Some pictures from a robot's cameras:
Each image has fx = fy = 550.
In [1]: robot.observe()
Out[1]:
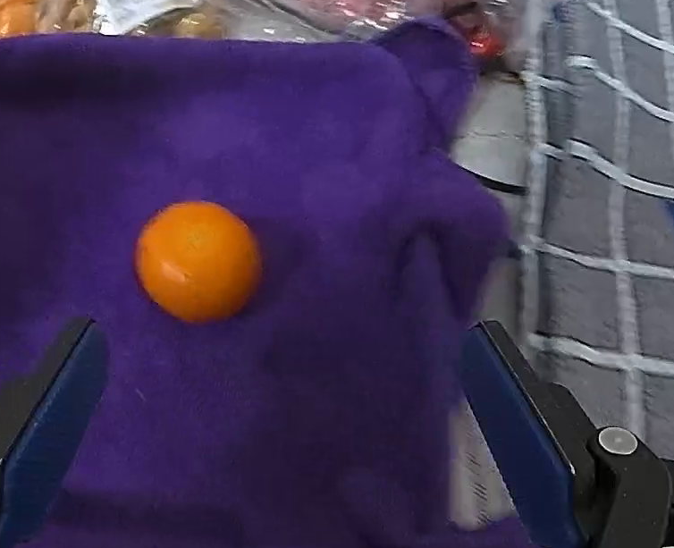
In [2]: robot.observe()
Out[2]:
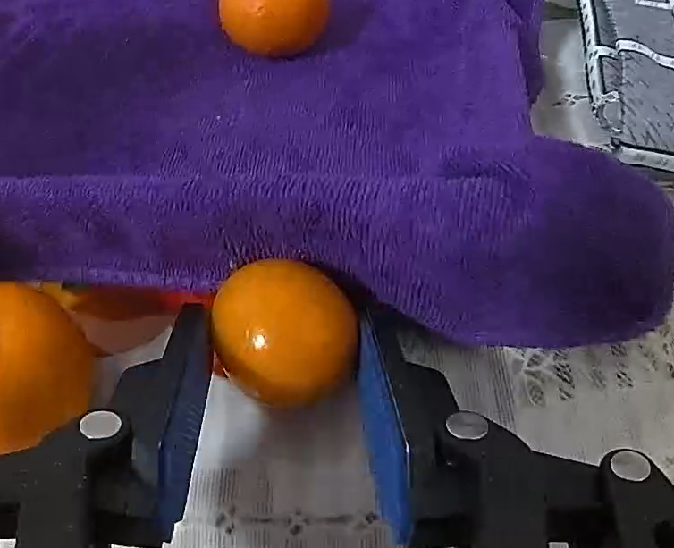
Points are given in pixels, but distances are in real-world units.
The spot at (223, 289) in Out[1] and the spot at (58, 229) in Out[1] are 8.2 cm apart.
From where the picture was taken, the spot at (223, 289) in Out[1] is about 17.0 cm away.
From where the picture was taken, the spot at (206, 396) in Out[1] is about 17.1 cm away.
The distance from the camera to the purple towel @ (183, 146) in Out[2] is 16.7 cm.
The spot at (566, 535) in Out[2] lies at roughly 7.3 cm from the camera.
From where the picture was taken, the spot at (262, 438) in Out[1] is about 16.5 cm away.
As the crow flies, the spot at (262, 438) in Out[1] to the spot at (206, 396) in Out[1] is 2.3 cm.
